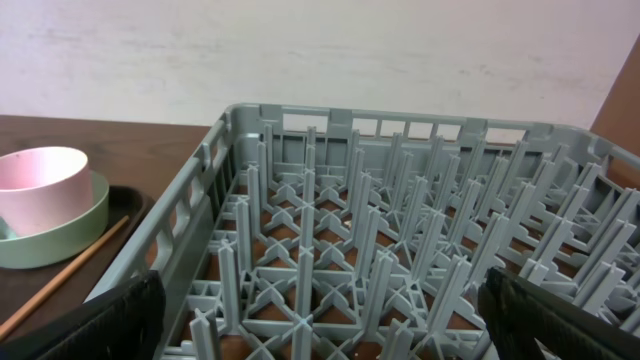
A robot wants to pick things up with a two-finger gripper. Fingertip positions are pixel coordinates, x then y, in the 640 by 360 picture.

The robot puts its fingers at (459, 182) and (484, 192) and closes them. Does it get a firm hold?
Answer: No

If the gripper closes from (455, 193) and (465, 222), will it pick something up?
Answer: Yes

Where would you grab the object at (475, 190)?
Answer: [[436, 199], [494, 218]]

